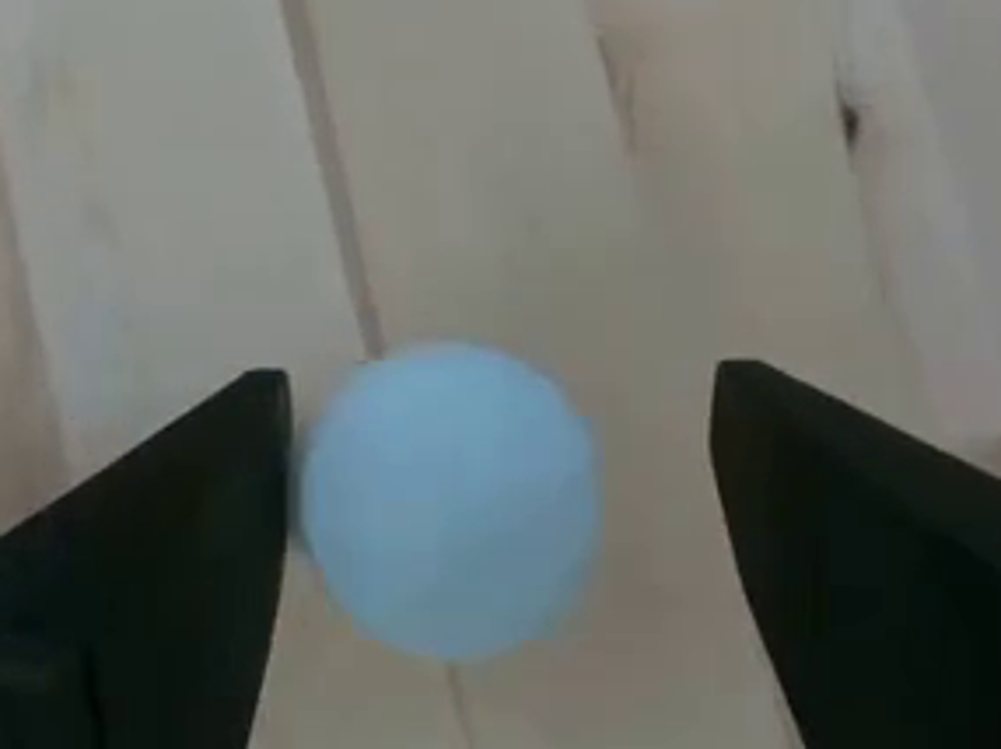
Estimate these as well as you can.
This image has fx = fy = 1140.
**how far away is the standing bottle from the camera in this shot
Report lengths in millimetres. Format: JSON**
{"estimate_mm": 95}

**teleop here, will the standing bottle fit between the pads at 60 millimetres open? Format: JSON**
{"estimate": true}

